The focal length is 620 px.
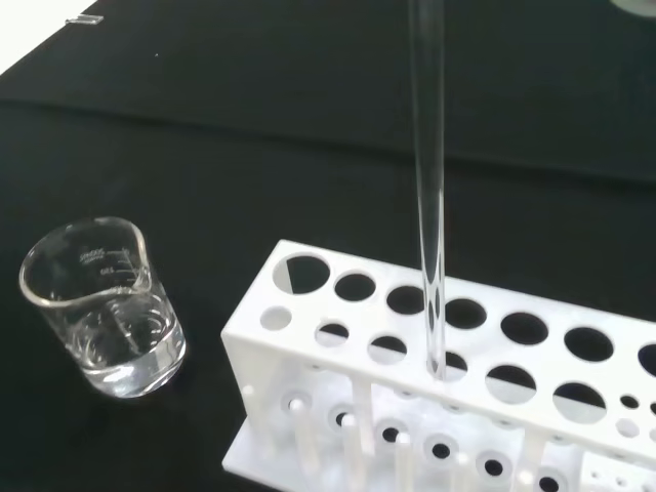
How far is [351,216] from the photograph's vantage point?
0.496 meters

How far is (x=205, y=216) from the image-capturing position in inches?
20.10

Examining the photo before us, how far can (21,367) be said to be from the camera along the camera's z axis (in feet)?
1.372

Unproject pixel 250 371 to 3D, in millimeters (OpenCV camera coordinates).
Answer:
(-43, 66, 334)

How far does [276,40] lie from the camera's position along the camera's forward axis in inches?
28.35

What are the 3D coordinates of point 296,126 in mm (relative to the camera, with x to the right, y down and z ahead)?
(-32, -114, 592)

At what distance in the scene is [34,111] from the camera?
654 millimetres

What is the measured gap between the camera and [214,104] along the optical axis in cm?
63.4

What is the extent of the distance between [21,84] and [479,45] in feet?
1.646

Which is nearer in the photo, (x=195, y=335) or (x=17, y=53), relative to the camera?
(x=195, y=335)

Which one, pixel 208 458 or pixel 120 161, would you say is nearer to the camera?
pixel 208 458

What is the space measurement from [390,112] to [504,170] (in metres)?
0.133

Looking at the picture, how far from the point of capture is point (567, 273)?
1.424 feet

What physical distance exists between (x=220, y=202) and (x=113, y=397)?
18.8 cm

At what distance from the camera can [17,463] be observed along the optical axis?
0.368 m

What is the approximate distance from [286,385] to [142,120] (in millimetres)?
358

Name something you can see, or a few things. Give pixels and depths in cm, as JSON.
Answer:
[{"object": "rack", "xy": [431, 390], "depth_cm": 27.8}]

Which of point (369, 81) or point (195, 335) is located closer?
point (195, 335)
